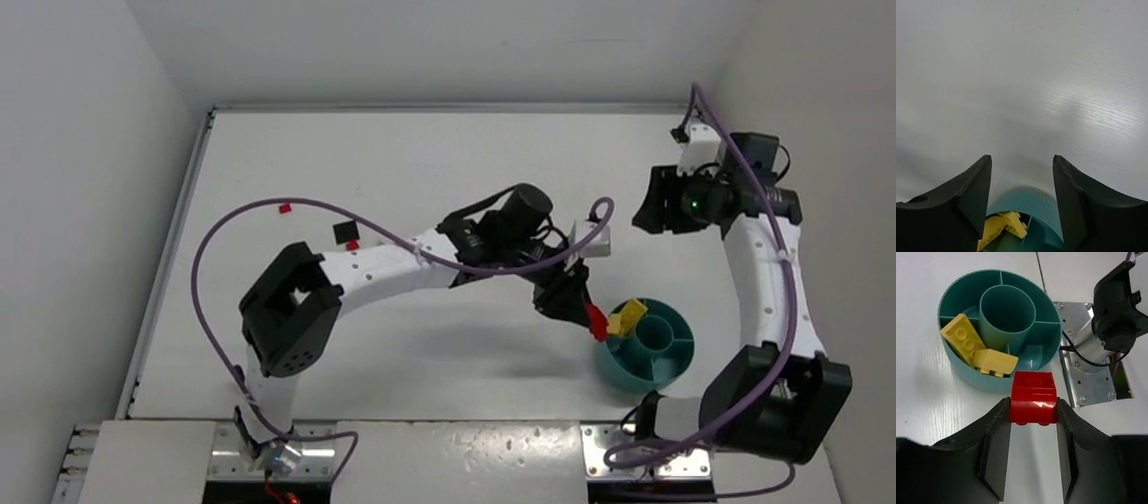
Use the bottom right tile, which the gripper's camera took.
Hey, how wide's the single red lego at pixel (1033, 396) (cm)? Reply in plain English.
The single red lego at pixel (1033, 396): about 3.2 centimeters.
What's the depth to the single red lego at pixel (1033, 396) (cm)? Reply in plain English.
Roughly 14.5 centimeters from the viewpoint.
